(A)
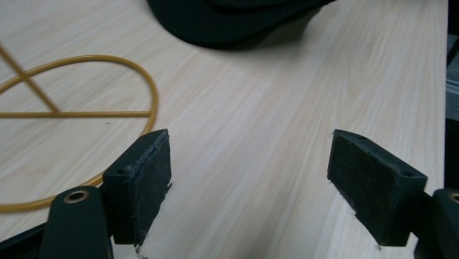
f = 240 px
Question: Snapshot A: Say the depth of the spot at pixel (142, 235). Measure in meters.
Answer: About 0.072 metres

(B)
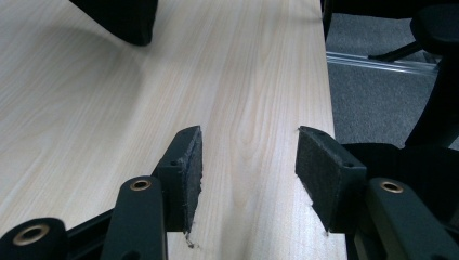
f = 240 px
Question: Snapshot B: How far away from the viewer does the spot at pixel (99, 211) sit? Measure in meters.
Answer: About 0.158 metres

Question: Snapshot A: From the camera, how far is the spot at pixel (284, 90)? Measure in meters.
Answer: About 0.210 metres

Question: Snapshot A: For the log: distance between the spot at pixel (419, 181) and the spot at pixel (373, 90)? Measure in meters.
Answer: About 0.171 metres

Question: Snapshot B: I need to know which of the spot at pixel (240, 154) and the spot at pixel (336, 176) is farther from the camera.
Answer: The spot at pixel (240, 154)

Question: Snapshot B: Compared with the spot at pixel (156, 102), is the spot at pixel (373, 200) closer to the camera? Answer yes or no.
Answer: Yes

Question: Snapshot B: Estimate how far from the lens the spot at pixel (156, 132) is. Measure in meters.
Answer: About 0.196 metres

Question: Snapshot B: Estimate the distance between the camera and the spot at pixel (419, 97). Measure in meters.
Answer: About 1.177 metres

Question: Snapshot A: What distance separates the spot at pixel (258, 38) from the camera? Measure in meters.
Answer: About 0.262 metres

